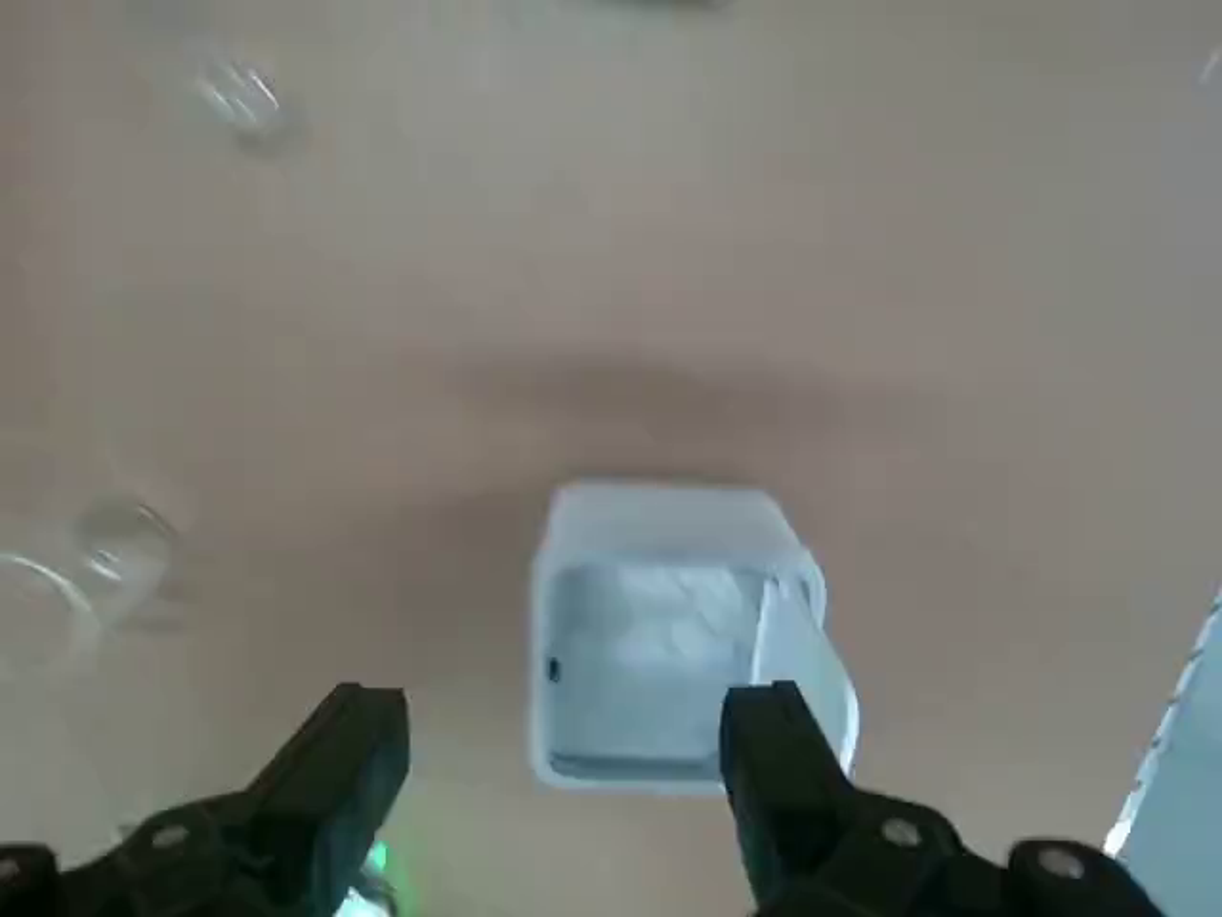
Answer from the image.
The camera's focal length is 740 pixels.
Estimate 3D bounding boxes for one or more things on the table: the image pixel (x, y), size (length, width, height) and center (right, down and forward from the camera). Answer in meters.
1. white plastic container: [650, 602]; [0.149, 0.143, 0.204]; [0.030, 0.110, 0.403] m

